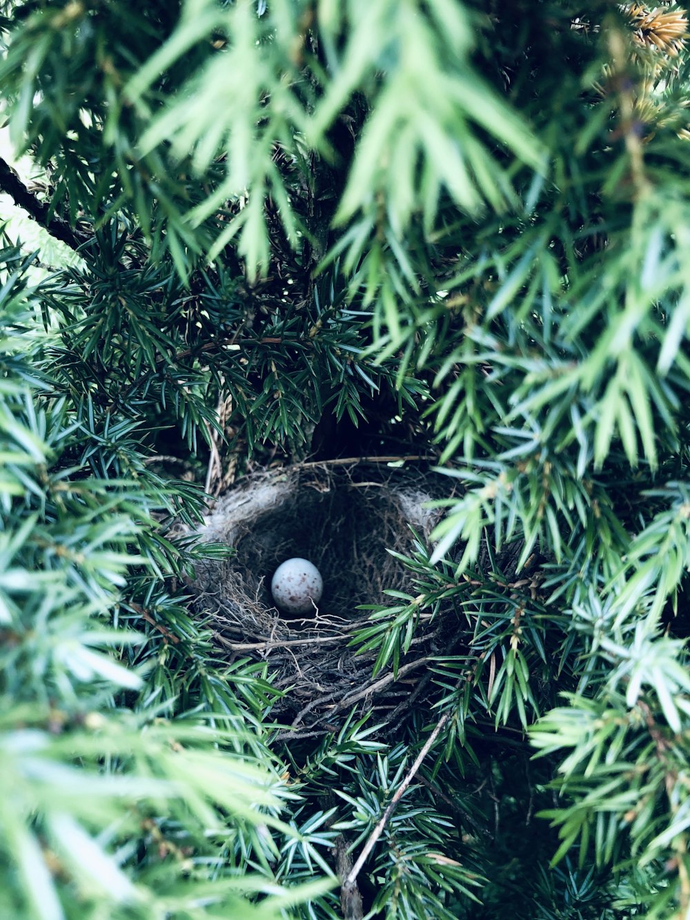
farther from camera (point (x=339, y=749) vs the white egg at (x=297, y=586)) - The white egg at (x=297, y=586).
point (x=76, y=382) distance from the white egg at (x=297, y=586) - 0.09 meters.
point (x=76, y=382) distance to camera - 0.16 meters.
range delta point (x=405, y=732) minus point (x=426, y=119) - 0.08 meters.
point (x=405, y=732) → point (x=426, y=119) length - 0.14 meters.
